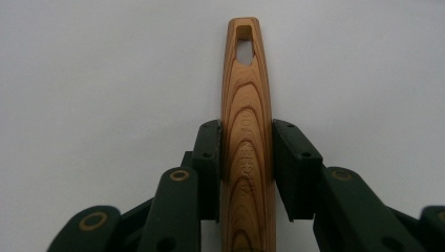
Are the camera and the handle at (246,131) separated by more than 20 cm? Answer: No.
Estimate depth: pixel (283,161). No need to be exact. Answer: Approximately 8 cm.
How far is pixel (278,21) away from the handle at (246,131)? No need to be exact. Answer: That's roughly 7 cm.
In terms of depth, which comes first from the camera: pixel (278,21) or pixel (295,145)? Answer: It looks like pixel (295,145) is nearer.
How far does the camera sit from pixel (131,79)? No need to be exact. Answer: It's roughly 12 cm from the lens.
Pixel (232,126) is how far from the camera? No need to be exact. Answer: Depth: 8 cm.
